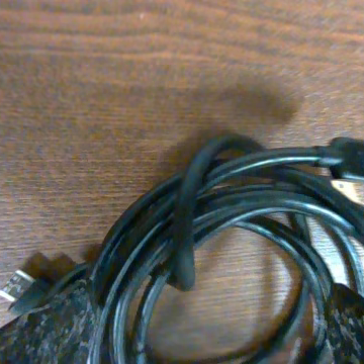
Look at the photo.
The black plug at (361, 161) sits 0.071m from the gripper's fingertips.
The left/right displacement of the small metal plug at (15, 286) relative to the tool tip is 0.078m to the left.
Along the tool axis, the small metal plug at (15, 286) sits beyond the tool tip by 0.025m.
